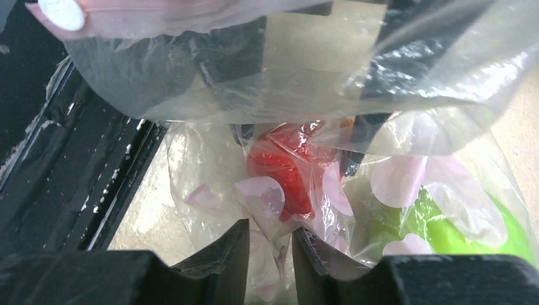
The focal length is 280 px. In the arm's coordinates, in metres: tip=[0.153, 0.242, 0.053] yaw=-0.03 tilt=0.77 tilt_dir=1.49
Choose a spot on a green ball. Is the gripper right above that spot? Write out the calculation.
Green ball: at (420, 219)
Going straight down, the gripper lands at: (270, 223)
Gap right in the image ~ 0.089 m
Gap up in the image ~ -0.002 m
Image right, in the arm's axes = (cos(yaw), sin(yaw)) = (cos(-0.03), sin(-0.03)) = (1.000, -0.030)
Image up, in the arm's axes = (-sin(yaw), cos(yaw)) = (0.030, 1.000)
Move = gap right * image right + gap up * image up = 0.089 * (1.000, -0.030) + (-0.002) * (0.030, 1.000) = (0.089, -0.005) m
New position = tip + move = (0.153, 0.242) + (0.089, -0.005) = (0.242, 0.237) m
Distance to move = sqrt(0.089**2 + (-0.005)**2) = 0.089 m
Lined up (within 0.02 m)? 0.089 >= 0.02, so no
